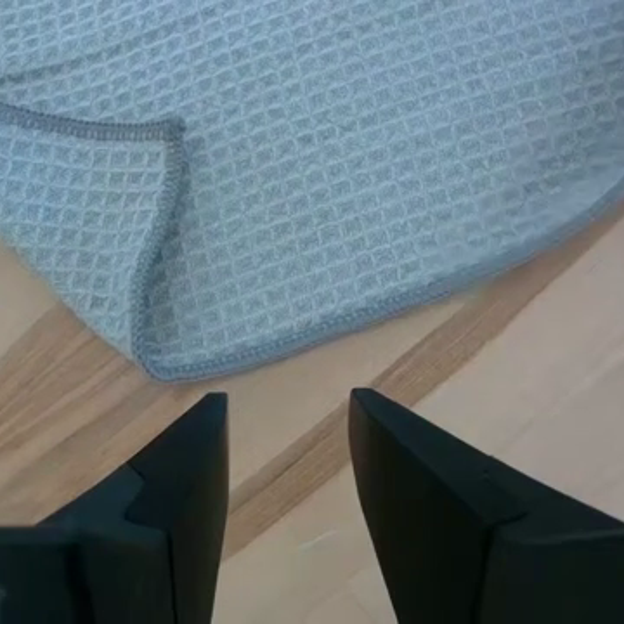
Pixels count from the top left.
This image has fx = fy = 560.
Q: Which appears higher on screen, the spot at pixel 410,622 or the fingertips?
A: the fingertips
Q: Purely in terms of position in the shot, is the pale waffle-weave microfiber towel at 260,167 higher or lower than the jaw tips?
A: higher
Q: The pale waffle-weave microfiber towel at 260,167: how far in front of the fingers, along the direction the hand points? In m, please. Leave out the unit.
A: 0.110
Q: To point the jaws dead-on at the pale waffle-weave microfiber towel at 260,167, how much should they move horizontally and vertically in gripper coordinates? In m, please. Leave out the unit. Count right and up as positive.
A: -0.001, 0.037
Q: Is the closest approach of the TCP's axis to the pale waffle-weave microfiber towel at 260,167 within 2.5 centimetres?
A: no
